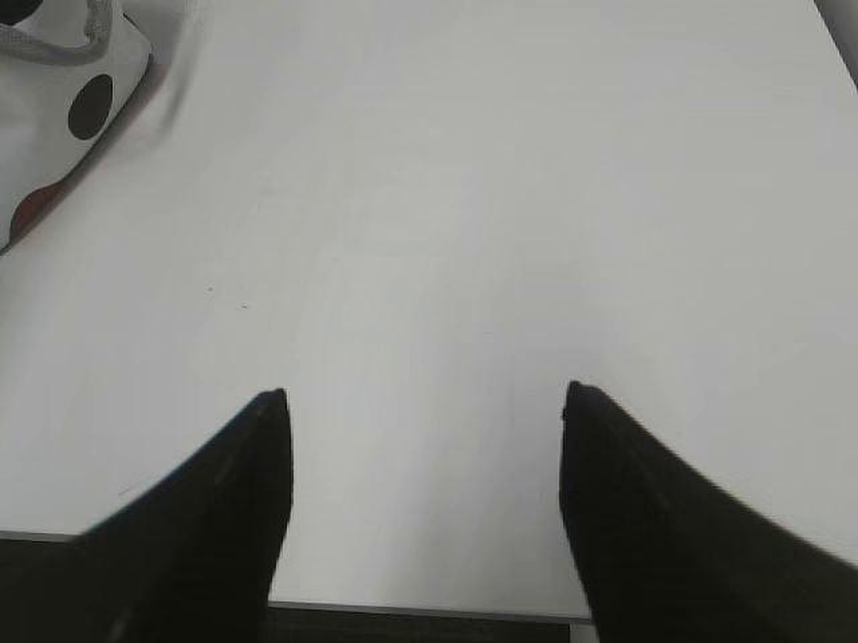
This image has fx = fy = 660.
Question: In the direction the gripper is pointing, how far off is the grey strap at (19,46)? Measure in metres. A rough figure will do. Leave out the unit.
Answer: 0.31

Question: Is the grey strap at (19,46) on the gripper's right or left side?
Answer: left

